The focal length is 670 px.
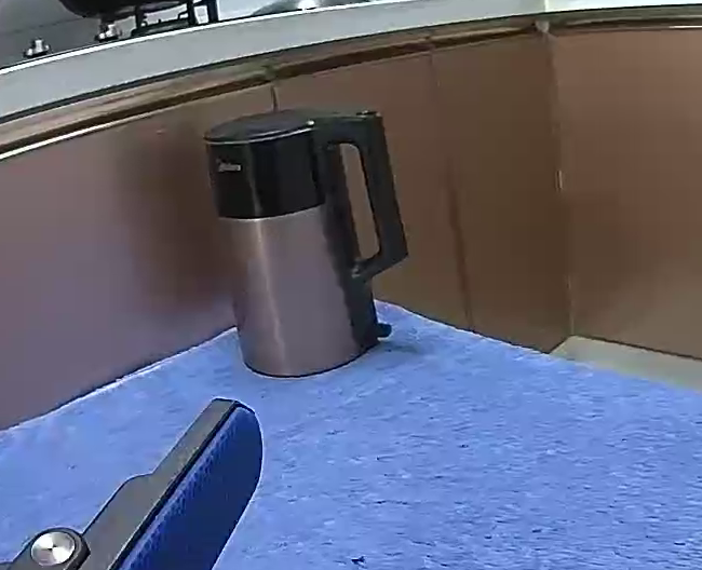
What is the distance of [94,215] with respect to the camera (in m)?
0.674

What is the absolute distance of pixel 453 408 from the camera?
21.56 inches

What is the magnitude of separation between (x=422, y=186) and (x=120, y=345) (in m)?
0.512

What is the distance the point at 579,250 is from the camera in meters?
1.243

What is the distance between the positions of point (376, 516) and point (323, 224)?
0.282 metres

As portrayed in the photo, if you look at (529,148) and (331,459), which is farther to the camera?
(529,148)

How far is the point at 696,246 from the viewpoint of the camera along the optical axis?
1.047 metres

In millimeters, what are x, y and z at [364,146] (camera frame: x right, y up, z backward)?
(10, 122, -584)

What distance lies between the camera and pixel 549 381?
1.811ft

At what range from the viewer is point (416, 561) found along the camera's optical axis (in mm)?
394

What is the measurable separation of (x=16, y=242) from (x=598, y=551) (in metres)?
0.585

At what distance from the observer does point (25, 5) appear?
1046 mm

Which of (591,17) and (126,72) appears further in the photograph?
(591,17)

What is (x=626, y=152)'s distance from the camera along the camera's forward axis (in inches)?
42.72

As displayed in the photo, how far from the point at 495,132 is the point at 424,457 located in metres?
0.726

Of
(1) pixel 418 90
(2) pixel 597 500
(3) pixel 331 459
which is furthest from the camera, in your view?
(1) pixel 418 90

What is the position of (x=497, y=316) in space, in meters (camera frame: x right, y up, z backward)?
(0.259, -0.058, -1.169)

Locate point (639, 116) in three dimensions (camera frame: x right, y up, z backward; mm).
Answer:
(491, 291, -1042)

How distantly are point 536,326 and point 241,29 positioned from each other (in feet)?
2.651

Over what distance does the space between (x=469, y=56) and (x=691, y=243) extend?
0.509 metres

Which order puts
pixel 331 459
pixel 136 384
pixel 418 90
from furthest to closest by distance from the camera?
pixel 418 90, pixel 136 384, pixel 331 459

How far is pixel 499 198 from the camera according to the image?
1120 mm

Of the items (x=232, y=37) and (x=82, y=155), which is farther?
(x=232, y=37)
